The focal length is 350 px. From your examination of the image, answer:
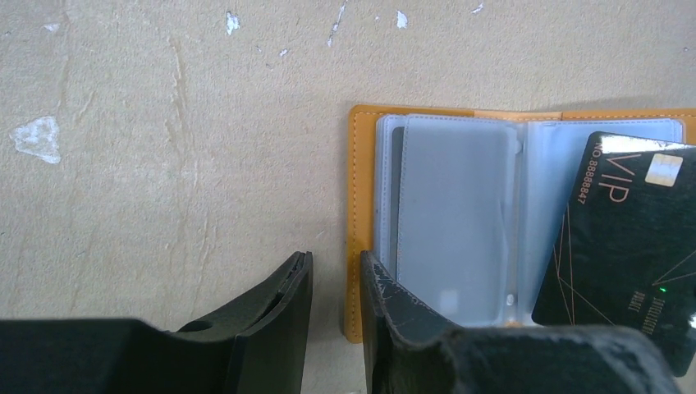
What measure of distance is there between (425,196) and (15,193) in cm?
15.9

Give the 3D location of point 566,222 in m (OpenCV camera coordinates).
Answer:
(0.091, 0.010, 0.149)

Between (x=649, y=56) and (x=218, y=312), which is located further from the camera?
(x=649, y=56)

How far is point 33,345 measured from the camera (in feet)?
0.10

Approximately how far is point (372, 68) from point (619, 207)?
11.6cm

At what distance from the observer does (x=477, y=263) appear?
0.15 metres

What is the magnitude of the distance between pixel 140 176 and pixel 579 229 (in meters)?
0.18

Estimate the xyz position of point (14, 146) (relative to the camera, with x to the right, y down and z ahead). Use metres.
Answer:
(-0.126, -0.020, 0.130)

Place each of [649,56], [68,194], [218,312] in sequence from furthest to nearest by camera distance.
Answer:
1. [649,56]
2. [68,194]
3. [218,312]

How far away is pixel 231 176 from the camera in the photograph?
0.14 metres

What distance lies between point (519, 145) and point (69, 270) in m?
0.19

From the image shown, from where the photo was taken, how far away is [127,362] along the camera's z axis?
31 mm

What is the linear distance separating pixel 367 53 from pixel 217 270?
0.11 meters

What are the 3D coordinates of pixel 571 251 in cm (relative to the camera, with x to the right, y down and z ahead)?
(9.2, 2.2, 14.8)

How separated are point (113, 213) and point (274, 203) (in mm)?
62

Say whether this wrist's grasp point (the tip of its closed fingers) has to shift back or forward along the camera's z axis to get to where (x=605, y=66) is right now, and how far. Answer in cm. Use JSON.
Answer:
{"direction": "forward", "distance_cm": 2.4}

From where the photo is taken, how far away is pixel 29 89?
13.0 centimetres

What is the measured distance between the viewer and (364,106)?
0.15 m

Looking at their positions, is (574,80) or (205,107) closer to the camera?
(205,107)

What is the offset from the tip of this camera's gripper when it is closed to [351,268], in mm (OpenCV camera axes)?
(7, 5, 7)

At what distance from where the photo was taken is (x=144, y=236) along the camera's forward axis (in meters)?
0.14

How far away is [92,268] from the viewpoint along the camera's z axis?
0.452 feet

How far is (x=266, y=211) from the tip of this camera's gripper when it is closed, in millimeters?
35

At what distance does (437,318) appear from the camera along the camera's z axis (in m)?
0.08

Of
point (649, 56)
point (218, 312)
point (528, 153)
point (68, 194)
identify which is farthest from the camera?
point (649, 56)

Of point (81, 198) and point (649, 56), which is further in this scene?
point (649, 56)

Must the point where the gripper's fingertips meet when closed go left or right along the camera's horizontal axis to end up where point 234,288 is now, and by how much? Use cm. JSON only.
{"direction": "left", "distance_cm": 4.2}
